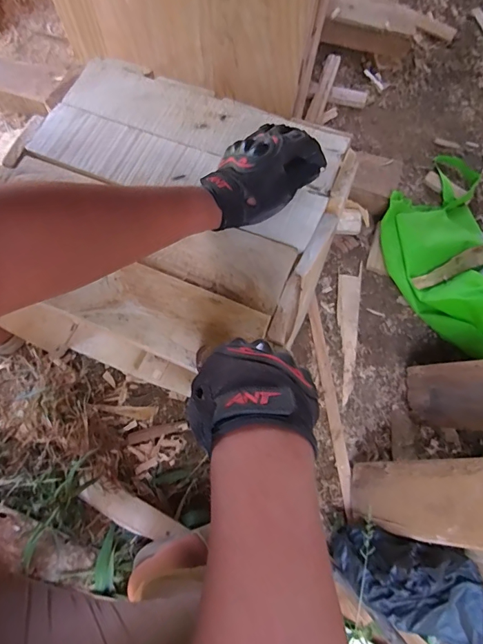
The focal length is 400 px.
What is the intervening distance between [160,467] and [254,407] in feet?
1.894

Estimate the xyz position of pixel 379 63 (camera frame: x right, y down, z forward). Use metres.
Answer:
(0.384, -0.721, 1.131)

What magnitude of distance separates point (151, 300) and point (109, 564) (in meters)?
0.480

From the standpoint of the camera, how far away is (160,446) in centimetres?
76.4

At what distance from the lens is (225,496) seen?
8.74 inches

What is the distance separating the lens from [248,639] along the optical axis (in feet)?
0.598

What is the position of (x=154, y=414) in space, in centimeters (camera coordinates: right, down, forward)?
(-17.0, 18.1, 79.1)

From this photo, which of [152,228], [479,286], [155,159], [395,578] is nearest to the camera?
[152,228]

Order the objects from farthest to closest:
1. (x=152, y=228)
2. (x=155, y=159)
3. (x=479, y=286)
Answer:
(x=479, y=286) → (x=155, y=159) → (x=152, y=228)

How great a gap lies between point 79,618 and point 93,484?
38.8 cm

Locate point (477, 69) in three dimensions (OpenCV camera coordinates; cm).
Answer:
(68.0, -72.7, 117.0)

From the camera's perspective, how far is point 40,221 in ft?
1.024

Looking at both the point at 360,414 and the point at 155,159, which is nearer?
the point at 155,159

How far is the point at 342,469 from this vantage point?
781mm

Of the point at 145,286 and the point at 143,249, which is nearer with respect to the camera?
the point at 143,249

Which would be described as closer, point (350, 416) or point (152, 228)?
point (152, 228)

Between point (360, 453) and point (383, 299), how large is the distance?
338mm

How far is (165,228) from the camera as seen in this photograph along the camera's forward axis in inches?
15.47

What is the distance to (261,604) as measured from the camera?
0.188m

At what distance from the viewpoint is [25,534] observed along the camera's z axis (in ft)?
2.192

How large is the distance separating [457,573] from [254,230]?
595 millimetres

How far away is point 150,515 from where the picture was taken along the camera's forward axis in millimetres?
704

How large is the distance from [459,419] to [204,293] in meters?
0.546
